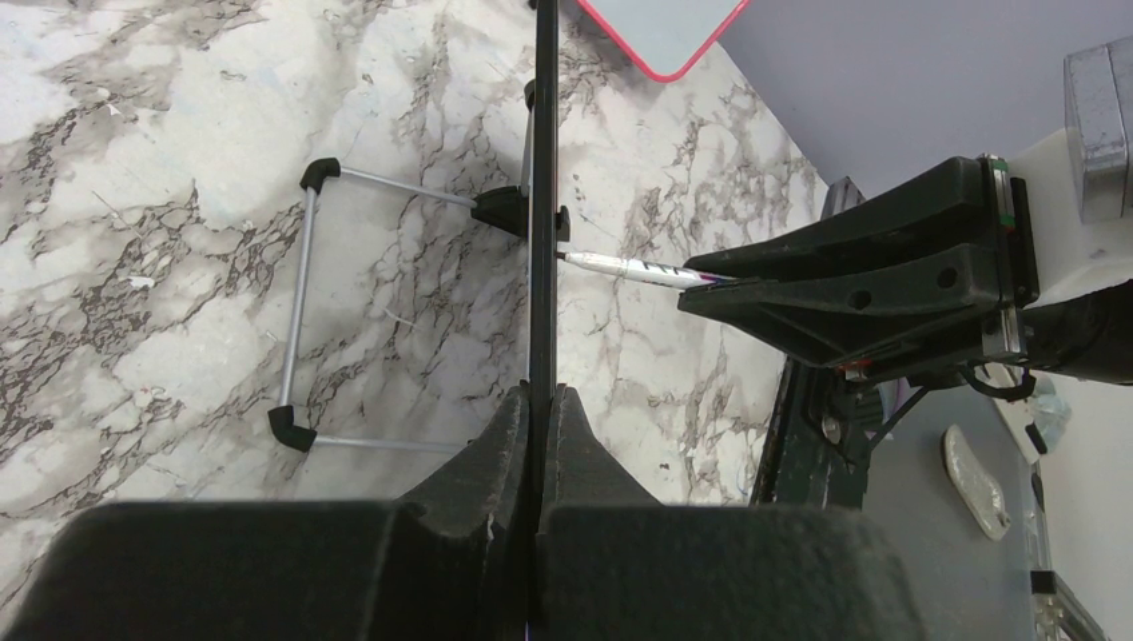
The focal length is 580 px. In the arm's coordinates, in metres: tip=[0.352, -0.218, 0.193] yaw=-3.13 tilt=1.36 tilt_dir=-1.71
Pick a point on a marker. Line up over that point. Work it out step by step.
Marker: pixel (635, 270)
Spot straight below the gripper: (344, 493)
Gap right in the image: about 0.081 m
Gap up in the image: about 0.091 m
Image right, in the arm's axes = (cos(yaw), sin(yaw)) = (cos(-3.13), sin(-3.13)) = (-1.000, -0.012)
Image up, in the arm's axes = (-sin(yaw), cos(yaw)) = (0.012, -1.000)
Move = gap right * image right + gap up * image up = 0.081 * (-1.000, -0.012) + 0.091 * (0.012, -1.000) = (-0.080, -0.092) m
Target = tip + move = (0.352, -0.218) + (-0.080, -0.092) = (0.272, -0.310) m
Distance to move = sqrt((-0.080)^2 + (-0.092)^2) = 0.122 m
Lined up to begin with (within 0.02 m)? 0.122 >= 0.02, so no
